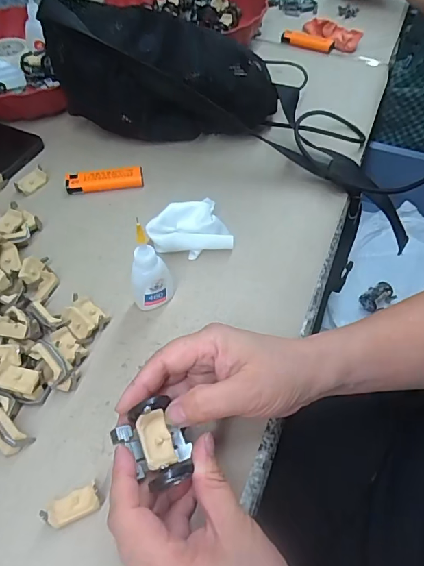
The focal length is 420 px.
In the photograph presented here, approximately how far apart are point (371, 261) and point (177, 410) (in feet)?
1.864

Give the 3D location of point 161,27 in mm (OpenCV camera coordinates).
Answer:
(-56, -284, 466)

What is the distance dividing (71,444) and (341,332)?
207 millimetres

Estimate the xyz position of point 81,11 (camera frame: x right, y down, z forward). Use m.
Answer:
(-0.144, -0.299, 0.464)

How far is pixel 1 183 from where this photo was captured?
457 millimetres

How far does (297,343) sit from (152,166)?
0.928ft

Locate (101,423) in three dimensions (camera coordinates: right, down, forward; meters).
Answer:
(-0.080, 0.101, 0.304)

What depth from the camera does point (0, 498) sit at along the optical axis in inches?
10.90

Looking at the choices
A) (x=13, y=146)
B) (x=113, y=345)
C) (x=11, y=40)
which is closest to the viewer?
(x=113, y=345)

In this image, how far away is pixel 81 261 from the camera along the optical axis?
1.303 ft

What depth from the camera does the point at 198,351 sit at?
0.263 metres

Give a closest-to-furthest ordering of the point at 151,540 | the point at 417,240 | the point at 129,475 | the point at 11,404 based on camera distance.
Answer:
the point at 151,540 < the point at 129,475 < the point at 11,404 < the point at 417,240

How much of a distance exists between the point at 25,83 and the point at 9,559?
0.561 metres

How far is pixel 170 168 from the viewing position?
1.552 ft

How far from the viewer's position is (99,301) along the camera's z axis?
368 millimetres

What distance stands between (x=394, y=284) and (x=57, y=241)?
1.775 feet

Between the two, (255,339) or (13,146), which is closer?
(255,339)

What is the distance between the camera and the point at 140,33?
0.465 metres

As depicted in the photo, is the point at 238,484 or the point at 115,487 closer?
the point at 115,487

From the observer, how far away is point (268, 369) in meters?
0.259

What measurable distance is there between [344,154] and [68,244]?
1.055 ft

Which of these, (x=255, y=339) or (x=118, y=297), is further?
(x=118, y=297)

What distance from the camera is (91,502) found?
0.267 meters
